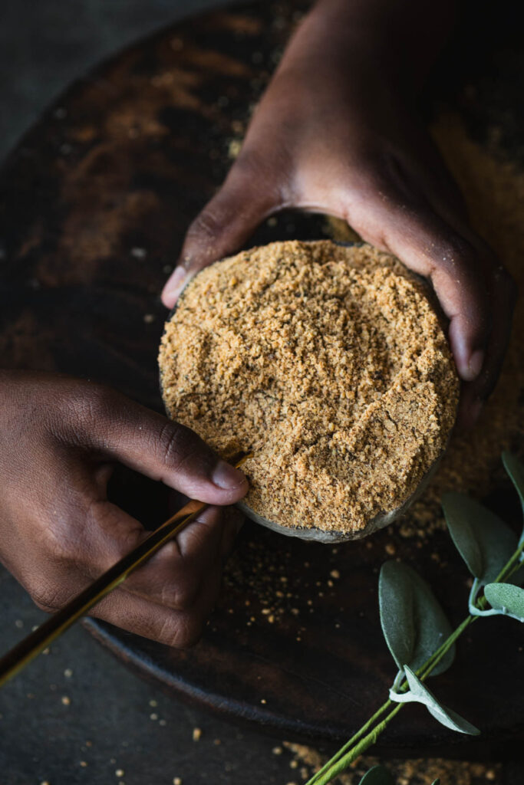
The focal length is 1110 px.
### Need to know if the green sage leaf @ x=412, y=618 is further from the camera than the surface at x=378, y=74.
no

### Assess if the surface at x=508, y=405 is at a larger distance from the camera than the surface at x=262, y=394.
yes

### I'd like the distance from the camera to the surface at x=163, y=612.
around 39.6 cm

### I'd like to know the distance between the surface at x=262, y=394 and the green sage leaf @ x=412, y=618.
around 10.3 cm

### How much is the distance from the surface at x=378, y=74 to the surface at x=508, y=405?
around 15.9 cm

